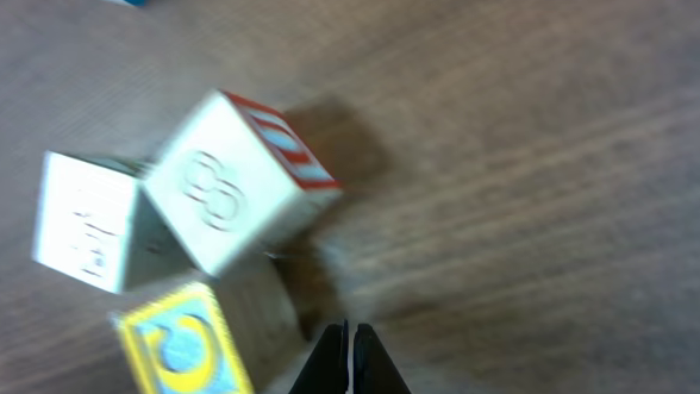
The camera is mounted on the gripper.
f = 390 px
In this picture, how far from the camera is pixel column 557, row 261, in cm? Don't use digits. nine centimetres
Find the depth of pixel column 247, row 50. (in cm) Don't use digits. eleven centimetres
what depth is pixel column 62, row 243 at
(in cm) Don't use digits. ten centimetres
